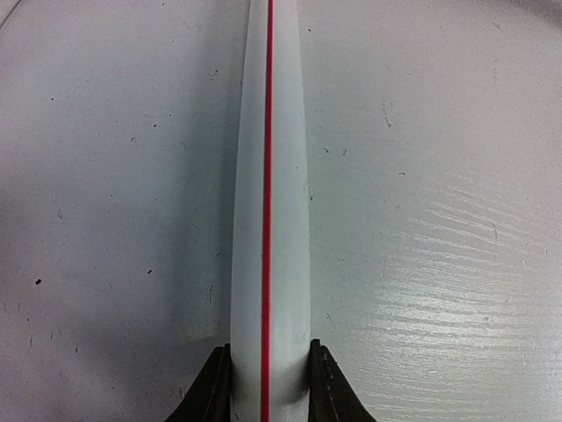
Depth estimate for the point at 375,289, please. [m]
Around 0.101 m.
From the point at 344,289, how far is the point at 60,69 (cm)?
Around 23.4 cm.
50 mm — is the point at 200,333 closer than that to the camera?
No.
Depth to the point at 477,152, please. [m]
Around 0.113 m.
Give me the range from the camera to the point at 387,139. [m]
Around 0.119 m.
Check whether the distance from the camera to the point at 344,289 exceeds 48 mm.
Yes.
